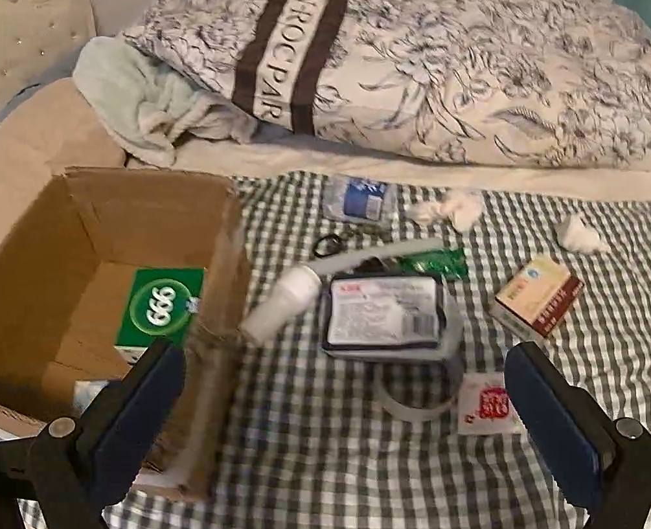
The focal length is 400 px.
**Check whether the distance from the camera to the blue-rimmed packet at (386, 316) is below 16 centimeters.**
no

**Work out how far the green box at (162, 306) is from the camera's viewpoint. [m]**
Approximately 0.337 meters.

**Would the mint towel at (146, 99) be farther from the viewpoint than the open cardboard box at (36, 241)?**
yes

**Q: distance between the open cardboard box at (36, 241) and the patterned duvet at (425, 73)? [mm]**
Roughly 566 millimeters in a straight line.

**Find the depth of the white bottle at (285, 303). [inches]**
Around 16.1 inches.

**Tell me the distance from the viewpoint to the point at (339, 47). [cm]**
Somewhere near 53.3 centimeters.

